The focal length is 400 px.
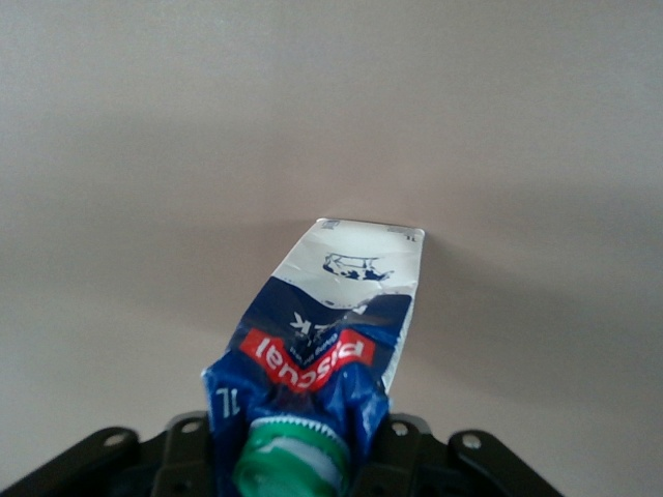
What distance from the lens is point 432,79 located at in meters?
0.240

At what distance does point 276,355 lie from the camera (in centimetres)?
14.1

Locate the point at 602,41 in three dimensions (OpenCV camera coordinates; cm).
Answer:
(14.6, -11.3, 21.6)

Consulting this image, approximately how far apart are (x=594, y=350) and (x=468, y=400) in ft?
0.312

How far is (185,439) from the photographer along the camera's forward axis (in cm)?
10.8

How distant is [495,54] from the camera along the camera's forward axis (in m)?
0.228

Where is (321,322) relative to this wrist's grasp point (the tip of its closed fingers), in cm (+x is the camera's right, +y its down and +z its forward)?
(0.6, -2.9, 0.4)

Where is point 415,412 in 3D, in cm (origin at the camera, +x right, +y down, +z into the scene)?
(6.6, 13.1, 32.3)

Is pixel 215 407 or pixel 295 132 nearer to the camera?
pixel 215 407

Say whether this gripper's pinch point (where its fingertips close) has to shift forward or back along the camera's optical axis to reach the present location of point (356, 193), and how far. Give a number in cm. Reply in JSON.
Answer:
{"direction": "forward", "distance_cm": 10.9}

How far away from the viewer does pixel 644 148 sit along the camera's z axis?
9.00 inches

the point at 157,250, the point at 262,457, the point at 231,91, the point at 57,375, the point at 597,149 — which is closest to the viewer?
the point at 262,457

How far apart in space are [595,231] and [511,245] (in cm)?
5.0

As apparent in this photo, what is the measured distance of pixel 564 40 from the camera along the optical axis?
22.0 centimetres

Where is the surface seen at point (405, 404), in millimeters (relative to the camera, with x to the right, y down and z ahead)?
(58, 124, 322)

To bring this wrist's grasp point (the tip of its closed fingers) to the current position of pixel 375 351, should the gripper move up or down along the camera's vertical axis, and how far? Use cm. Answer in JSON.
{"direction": "up", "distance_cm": 2.4}

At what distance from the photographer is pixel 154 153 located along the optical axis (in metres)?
0.294

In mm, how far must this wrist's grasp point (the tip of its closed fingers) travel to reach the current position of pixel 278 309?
38

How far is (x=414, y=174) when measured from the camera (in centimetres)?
26.0

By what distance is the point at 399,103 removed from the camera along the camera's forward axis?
248mm

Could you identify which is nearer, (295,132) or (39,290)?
(295,132)

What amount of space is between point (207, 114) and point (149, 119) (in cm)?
4.6

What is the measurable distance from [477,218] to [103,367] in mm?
361

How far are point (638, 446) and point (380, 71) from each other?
1.060 ft

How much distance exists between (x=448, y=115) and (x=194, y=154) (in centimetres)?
17.6

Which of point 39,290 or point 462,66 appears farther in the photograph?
point 39,290

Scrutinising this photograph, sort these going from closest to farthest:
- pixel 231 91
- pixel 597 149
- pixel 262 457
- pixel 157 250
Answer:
pixel 262 457 → pixel 597 149 → pixel 231 91 → pixel 157 250
